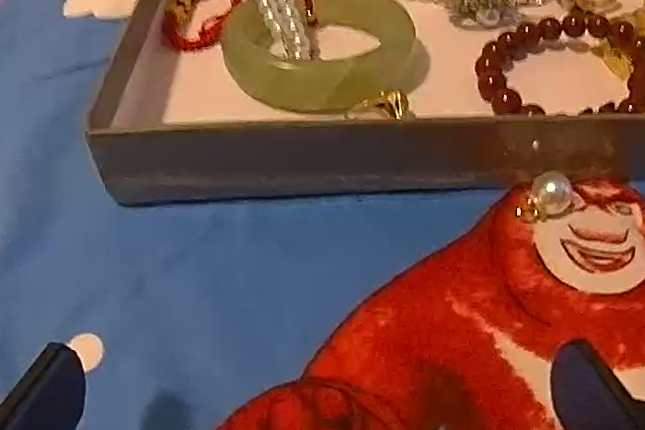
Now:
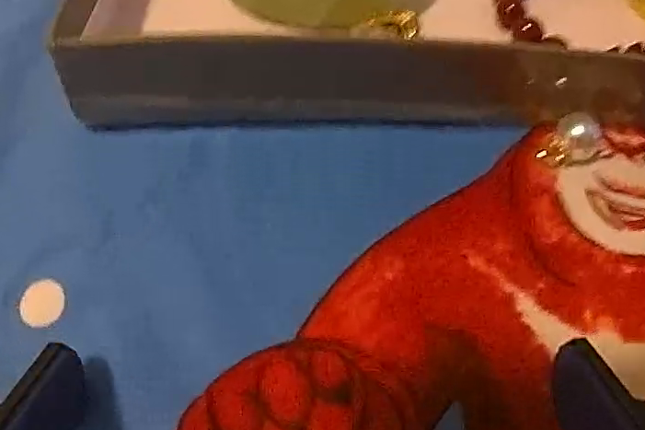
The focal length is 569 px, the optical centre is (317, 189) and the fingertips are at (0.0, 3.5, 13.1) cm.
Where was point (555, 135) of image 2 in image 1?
[530, 193]
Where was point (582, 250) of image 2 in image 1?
[557, 293]
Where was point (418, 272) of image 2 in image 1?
[408, 318]
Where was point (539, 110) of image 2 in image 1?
[517, 172]
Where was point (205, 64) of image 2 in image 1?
[221, 148]
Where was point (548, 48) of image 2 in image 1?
[525, 116]
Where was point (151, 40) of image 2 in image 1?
[173, 129]
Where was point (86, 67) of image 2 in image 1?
[116, 152]
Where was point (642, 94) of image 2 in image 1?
[615, 149]
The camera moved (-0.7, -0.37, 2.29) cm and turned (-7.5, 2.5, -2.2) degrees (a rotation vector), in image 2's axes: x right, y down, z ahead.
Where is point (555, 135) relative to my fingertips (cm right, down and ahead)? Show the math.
Same point in image 1: (530, 193)
Lens distortion: too large to triangulate
Depth ~ 15.4 cm
Right of the camera ~ 6.9 cm
Down from the camera ~ -1.6 cm
Offset = (right, down, depth) - fingertips = (6.9, -1.6, 15.4) - (0.0, 3.5, 13.1) = (6.9, -5.1, 2.3) cm
Would closing now pinch that exact spot? no
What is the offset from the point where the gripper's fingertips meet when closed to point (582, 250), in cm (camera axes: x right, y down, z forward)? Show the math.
Same point in image 1: (557, 293)
Lens distortion: large, but it mostly cancels out here
Without the rotation = (557, 293) rotated by (7.5, -2.5, 2.2) degrees = (522, 225)
Parallax in x = 522 - 582 = -60 px
Pixels from centre = 522 - 317 = 205 px
Depth = (focal length * move right - pixels from centre * move ahead) / parallax = (569 * (-0.7) - 205 * 2.29) / (-60) = (-398.3 - 469.45) / (-60) = -867.75 / (-60) = 14.5 cm
Right of the camera ~ 7.4 cm
Down from the camera ~ 1.7 cm
Offset = (right, down, depth) - fingertips = (7.4, 1.7, 14.5) - (0.0, 3.5, 13.1) = (7.4, -1.8, 1.4) cm
Would closing now pinch that exact spot? no
